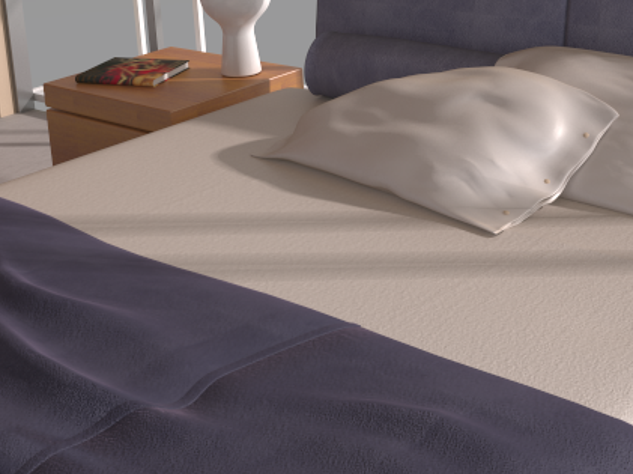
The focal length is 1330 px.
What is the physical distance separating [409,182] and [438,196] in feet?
0.28

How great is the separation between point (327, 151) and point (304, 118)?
0.70ft

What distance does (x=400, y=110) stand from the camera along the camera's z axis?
3.13 metres

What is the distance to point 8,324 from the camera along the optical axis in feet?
7.78

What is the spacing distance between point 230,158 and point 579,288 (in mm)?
1118

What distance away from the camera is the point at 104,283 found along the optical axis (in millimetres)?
2581

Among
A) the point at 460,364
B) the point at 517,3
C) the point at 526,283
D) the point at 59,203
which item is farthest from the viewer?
the point at 517,3

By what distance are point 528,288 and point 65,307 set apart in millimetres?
853

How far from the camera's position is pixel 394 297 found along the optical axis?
8.30ft

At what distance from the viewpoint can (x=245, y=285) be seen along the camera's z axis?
261cm

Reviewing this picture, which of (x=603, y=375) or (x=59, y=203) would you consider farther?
(x=59, y=203)

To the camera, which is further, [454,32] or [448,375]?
[454,32]

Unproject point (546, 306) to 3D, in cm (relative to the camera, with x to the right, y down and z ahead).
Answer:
(41, 12, 246)

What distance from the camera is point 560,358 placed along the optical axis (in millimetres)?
2272

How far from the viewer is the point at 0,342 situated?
228 centimetres

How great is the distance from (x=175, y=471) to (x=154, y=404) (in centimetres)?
17

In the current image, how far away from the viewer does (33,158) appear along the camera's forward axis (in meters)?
5.36

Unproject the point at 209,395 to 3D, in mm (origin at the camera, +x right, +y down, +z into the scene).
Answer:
(-170, 249, 2137)

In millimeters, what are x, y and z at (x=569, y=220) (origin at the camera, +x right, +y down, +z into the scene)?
(518, -38, 2846)

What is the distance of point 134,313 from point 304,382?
409mm

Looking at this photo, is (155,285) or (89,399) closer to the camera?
(89,399)

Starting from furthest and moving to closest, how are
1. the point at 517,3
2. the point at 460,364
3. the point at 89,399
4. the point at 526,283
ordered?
the point at 517,3
the point at 526,283
the point at 460,364
the point at 89,399

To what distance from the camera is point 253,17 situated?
4057 millimetres
